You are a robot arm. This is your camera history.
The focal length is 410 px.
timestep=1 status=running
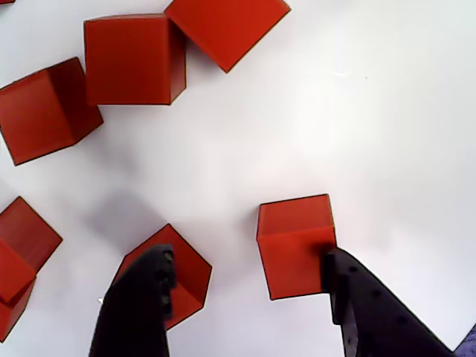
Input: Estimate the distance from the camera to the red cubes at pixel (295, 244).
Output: 111 mm
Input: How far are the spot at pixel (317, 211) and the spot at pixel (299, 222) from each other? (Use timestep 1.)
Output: 7 mm
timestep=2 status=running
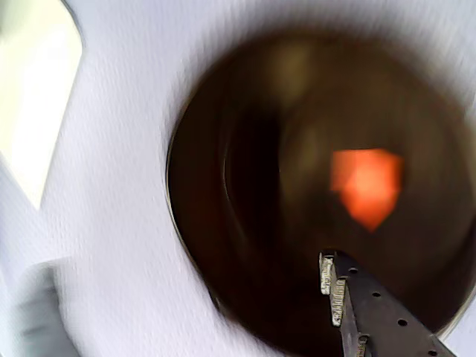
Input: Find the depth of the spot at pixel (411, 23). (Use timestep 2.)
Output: 243 mm
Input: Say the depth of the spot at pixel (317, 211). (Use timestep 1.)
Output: 118 mm
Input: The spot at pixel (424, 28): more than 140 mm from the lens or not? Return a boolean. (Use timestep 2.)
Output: True
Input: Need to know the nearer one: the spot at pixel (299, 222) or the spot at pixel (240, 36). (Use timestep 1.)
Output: The spot at pixel (240, 36)
